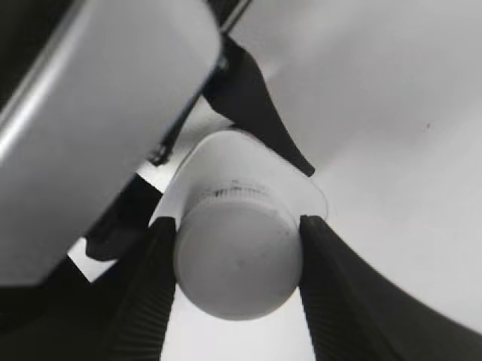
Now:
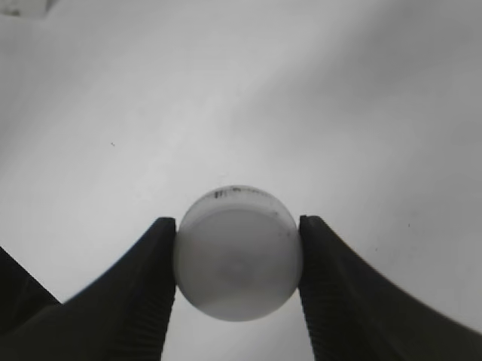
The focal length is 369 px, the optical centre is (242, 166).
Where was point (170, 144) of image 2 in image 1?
hidden
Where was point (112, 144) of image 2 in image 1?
hidden
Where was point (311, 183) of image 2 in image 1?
out of view
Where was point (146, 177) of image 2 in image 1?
hidden
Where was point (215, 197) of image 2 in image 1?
moved
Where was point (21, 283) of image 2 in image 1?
out of view
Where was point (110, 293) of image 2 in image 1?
on the gripper
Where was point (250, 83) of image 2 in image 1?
out of view
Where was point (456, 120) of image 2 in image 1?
out of view
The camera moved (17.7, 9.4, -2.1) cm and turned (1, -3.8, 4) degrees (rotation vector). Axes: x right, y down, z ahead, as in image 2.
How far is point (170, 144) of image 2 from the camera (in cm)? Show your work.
Match in image 1: hidden, so can't triangulate
Depth by eye: about 25.9 cm
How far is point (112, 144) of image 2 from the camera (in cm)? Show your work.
Match in image 1: hidden, so can't triangulate
Depth by eye: about 26.5 cm
